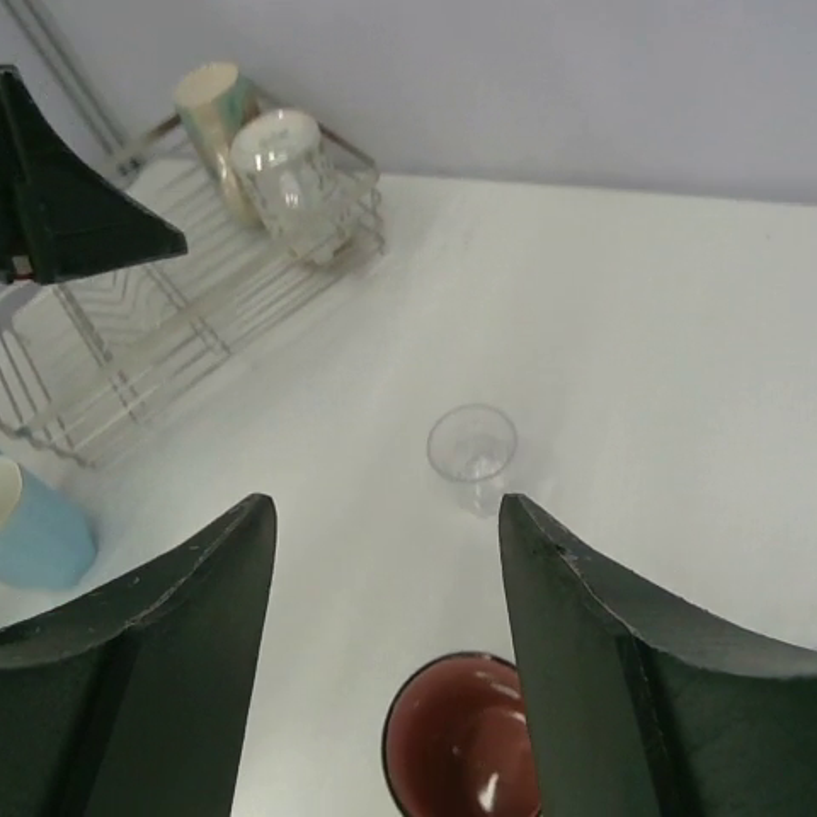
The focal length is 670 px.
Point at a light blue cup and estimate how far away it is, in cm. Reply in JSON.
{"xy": [48, 540], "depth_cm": 51.7}
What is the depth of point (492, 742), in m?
0.384
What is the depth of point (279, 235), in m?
0.656
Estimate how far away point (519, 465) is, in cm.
52.1
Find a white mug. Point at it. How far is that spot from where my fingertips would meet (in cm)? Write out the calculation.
Where the fingertips would meet: pixel (385, 504), depth ~ 14.9 cm
White mug: pixel (283, 165), depth ~ 60.1 cm
Ahead = object depth - fingertip depth = 60.1 - 14.9 = 45.2 cm
Right of the fingertips ~ -10.3 cm
Down from the fingertips ~ -24.4 cm
Total distance = sqrt(ahead**2 + right**2 + down**2) = sqrt(45.2**2 + (-10.3)**2 + (-24.4)**2) = 52.4 cm
